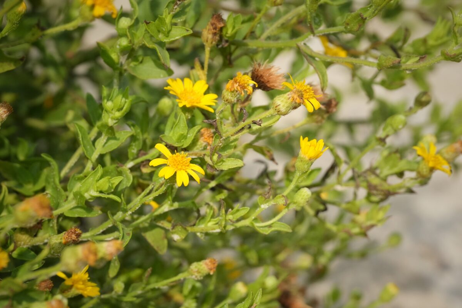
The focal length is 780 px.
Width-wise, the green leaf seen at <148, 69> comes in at 0.4 inches.
